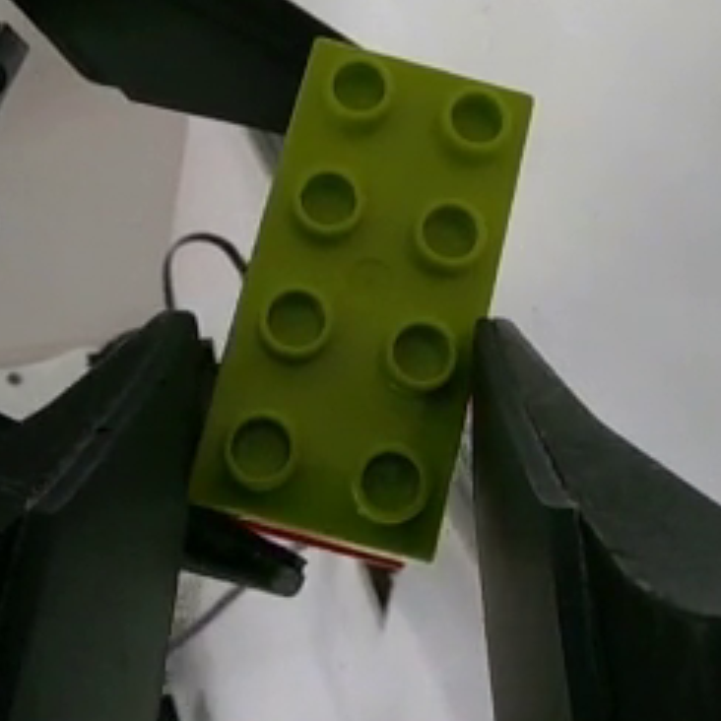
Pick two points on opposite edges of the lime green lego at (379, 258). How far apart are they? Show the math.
Actual span ≈ 6.0 cm
Edges: (308, 532), (429, 69)
Span in the image = sqrt((429 - 308)^2 + (532 - 69)^2) = 479 px
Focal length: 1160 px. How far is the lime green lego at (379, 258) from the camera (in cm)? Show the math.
Depth = focal length * actual span / span in the image = 1160 * 6.0 / 479 = 14.5 cm
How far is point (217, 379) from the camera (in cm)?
14.0
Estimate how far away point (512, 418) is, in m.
0.105
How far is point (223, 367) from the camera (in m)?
0.140
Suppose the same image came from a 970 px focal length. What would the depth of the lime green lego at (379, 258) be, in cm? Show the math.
Depth = focal length * actual span / span in the image = 970 * 6.0 / 479 = 12.2 cm
